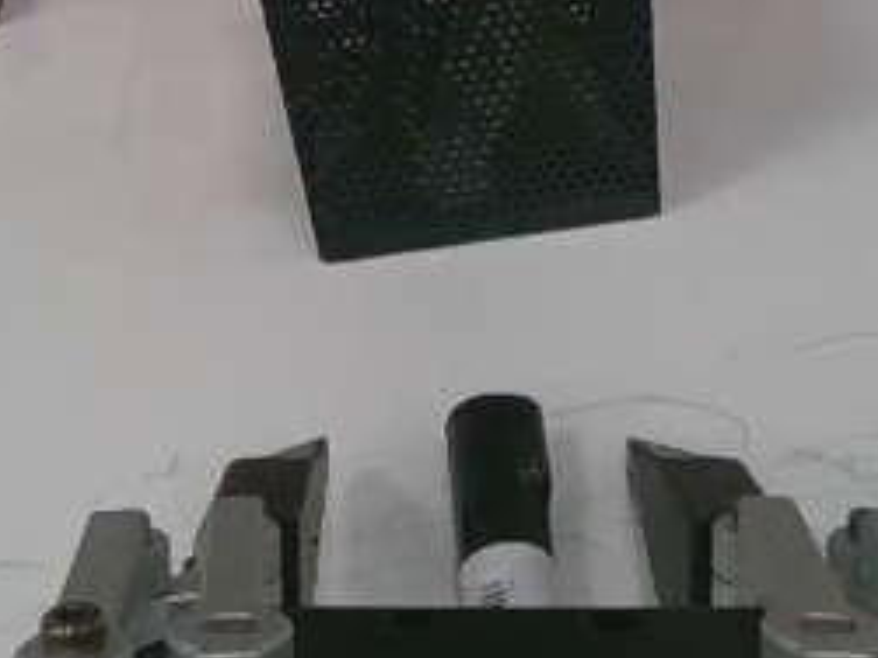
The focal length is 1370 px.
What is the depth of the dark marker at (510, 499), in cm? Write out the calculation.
Actual size ≈ 1.4 cm
Opposite edges: (453, 504), (550, 496)
Apparent size = √((550 − 453)² + (504 − 496)²) = 97 px
Depth = focal length × actual size / apparent size = 1370 × 1.4 / 97 = 19.8 cm
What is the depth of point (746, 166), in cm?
27.9
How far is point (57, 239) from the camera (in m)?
0.287
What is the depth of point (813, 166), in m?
0.276
